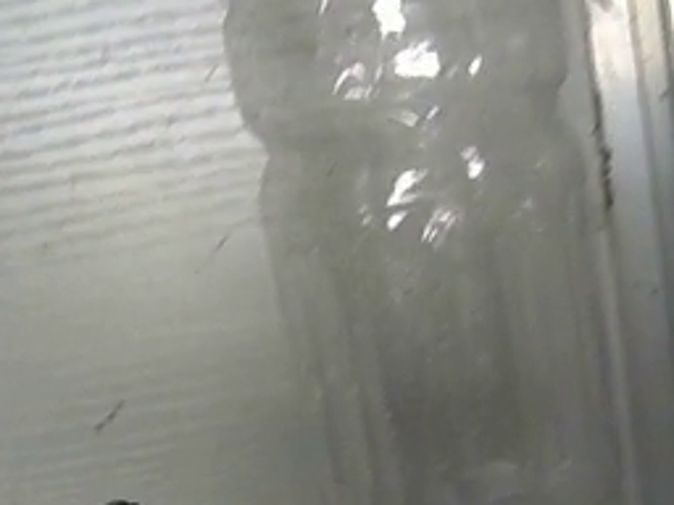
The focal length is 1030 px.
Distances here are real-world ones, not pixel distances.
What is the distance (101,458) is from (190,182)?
68 millimetres

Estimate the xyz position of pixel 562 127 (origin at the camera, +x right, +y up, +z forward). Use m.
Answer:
(0.051, 0.028, 0.235)

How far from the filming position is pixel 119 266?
24.1 cm

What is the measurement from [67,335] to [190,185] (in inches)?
1.75

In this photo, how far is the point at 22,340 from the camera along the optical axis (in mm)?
243

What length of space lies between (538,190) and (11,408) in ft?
0.428

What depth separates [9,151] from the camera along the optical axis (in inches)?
9.42

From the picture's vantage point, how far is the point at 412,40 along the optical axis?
233mm

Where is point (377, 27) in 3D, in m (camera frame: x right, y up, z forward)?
(0.010, 0.048, 0.233)

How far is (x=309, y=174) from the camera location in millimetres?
238

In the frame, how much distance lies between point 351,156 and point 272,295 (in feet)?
0.119

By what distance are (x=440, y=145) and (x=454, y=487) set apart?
0.081 m

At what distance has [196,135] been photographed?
0.239 m

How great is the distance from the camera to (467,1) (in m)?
0.232

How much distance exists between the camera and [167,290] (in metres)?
0.242

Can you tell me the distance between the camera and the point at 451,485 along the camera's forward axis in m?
0.244

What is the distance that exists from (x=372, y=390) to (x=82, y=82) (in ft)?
0.302

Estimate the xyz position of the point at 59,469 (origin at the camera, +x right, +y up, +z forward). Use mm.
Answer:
(-65, -51, 245)
